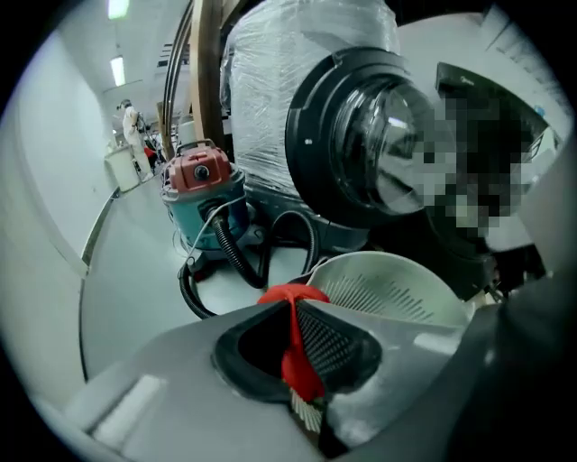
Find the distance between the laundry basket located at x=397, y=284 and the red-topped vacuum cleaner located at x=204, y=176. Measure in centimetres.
55.6 cm
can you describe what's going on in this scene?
a gripper is in the foreground of an indoor room, with a plastic-wrapped machine that has a round glass door standing open, and a pale slotted basket below it. a canister-style machine with a black hose sits on the floor nearby. further back along a white wall, there's a person in white near a pale bin.
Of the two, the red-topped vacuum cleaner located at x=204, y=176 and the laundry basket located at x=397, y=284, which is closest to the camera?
The laundry basket
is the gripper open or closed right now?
closed, pinching something
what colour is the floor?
pale grey
